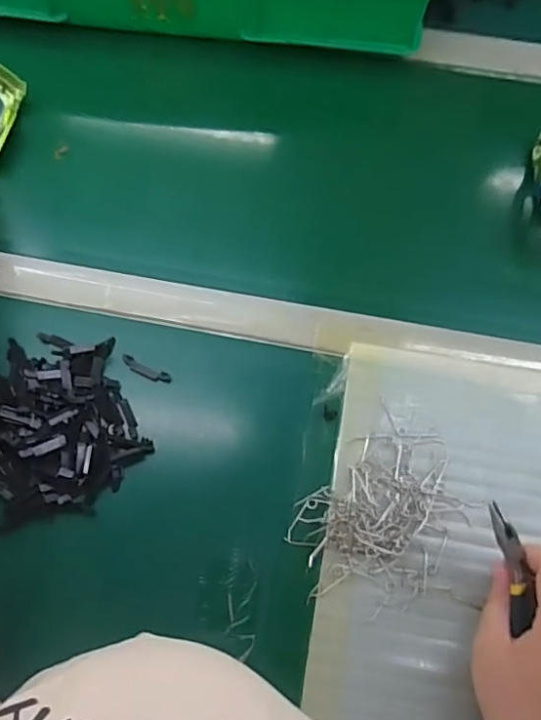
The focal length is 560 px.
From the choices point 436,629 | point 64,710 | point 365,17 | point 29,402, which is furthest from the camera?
point 365,17

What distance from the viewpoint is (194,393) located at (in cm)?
45.2

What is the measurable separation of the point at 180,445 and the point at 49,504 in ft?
0.349

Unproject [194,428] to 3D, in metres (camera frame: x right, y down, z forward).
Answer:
(-0.061, 0.056, 0.440)

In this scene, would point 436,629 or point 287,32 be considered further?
point 287,32

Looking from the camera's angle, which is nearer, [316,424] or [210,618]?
[210,618]

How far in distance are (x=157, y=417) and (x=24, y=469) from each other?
0.350ft

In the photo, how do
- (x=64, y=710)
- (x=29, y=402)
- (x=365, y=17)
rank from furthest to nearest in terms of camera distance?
(x=365, y=17) > (x=29, y=402) > (x=64, y=710)

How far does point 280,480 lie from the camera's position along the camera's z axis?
0.423m

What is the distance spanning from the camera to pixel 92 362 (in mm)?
447

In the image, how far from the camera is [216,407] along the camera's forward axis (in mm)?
448

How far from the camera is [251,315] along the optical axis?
1.567 feet

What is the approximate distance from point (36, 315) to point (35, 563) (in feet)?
0.667

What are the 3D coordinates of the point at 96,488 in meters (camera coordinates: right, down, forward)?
(-0.132, 0.098, 0.409)

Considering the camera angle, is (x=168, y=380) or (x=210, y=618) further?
(x=168, y=380)

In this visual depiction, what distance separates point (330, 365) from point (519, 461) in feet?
0.526

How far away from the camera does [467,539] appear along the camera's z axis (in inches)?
16.16

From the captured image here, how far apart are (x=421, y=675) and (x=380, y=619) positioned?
4.2cm

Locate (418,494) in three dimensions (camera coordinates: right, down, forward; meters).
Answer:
(0.108, 0.101, 0.416)

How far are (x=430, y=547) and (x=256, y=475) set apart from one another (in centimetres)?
13.6

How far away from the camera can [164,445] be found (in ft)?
1.416

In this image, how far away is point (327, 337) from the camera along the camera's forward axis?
1.568ft

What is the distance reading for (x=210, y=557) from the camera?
399 millimetres
